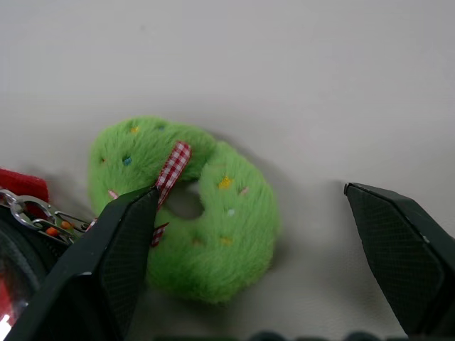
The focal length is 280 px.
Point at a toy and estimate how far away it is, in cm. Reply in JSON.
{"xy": [212, 226], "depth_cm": 9.2}
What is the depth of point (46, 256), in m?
0.088
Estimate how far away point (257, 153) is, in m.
0.117
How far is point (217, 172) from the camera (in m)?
0.102
